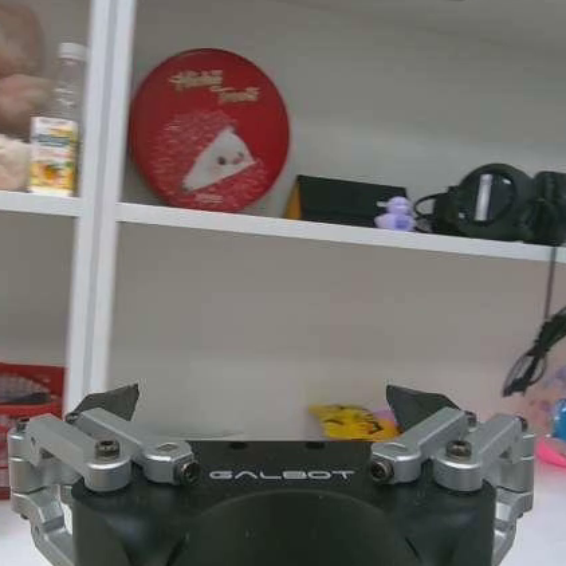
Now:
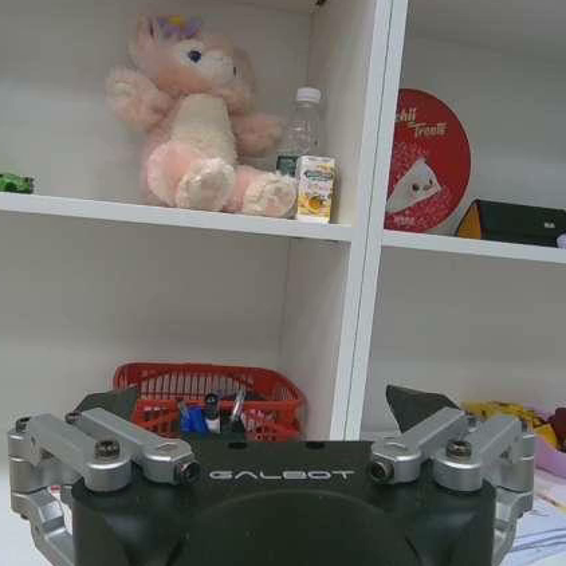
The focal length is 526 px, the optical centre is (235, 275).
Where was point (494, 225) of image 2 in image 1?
[316, 204]
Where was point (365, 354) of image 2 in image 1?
[104, 351]
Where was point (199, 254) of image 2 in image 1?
out of view
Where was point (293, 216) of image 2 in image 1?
[26, 189]
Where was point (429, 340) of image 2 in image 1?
[265, 335]
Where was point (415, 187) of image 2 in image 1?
[221, 160]
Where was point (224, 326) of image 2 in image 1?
[16, 320]
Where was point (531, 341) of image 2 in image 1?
[387, 336]
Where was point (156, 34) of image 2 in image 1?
out of view
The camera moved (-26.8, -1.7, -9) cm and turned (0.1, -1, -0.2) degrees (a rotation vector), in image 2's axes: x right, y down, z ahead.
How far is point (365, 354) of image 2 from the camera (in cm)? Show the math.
In image 1: (104, 351)
Lens distortion: small
With the camera's turn undone = (104, 351) rotated by (-0.1, 1, 0.2) degrees = (113, 351)
Shift in x = 113 - 365 = -252 px
Pixels from centre = 113 - 235 = -122 px
Depth = (focal length × move right - pixels from centre × move ahead) / shift = (526 × (-26.8) - (-122) × (-9)) / (-252) = (-14096.8 - 1098) / (-252) = -15194.8 / (-252) = 60.3 cm
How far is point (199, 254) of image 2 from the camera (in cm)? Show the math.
In image 1: out of view, so can't triangulate
Estimated depth ≈ 78.2 cm
